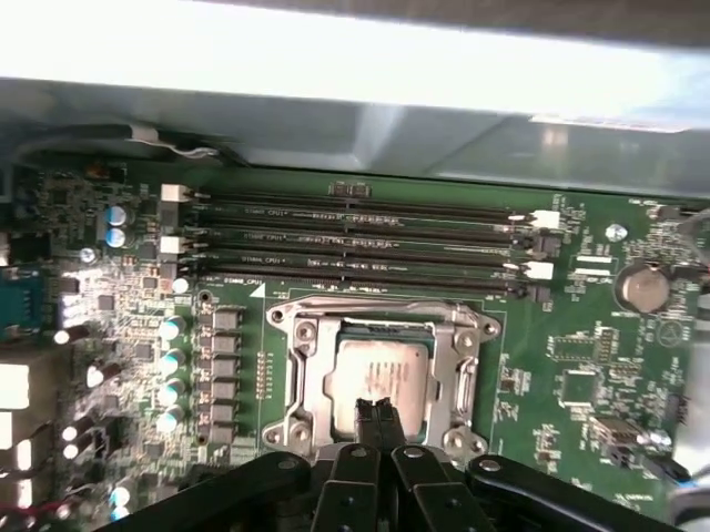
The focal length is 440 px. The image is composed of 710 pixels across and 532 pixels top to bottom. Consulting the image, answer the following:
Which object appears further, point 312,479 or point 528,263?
point 528,263

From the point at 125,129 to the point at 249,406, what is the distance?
12.7 centimetres

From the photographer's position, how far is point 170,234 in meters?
0.177

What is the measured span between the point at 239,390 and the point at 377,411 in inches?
3.07

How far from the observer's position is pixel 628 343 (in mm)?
204

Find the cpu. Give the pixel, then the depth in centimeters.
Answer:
(378,371), 19.4 centimeters

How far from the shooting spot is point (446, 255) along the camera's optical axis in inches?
7.66

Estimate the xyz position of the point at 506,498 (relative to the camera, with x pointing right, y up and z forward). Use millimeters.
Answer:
(34, -49, 95)

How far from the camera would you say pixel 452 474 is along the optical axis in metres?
0.104

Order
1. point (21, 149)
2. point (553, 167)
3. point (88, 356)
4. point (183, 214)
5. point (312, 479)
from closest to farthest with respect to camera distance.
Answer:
point (312, 479) → point (21, 149) → point (553, 167) → point (183, 214) → point (88, 356)

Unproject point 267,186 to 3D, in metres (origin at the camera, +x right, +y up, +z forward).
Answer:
(-0.037, 0.038, 0.191)

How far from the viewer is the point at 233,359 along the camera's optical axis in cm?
19.3

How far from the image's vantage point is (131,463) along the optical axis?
0.205 metres

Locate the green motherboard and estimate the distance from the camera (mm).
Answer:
[576, 356], 204 mm

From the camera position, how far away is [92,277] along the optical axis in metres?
0.194

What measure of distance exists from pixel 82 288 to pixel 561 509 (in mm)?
199

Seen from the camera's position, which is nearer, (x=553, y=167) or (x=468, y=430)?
(x=553, y=167)

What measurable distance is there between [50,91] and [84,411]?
0.495 feet

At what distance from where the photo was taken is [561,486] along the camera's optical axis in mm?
93
